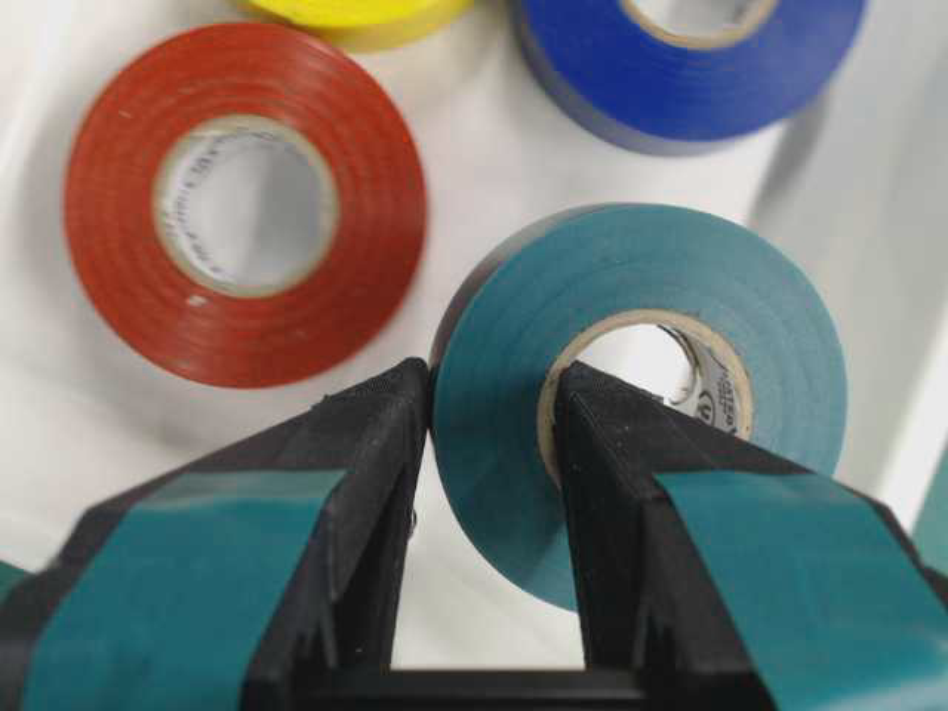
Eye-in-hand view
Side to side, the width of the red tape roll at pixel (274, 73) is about 3 in.
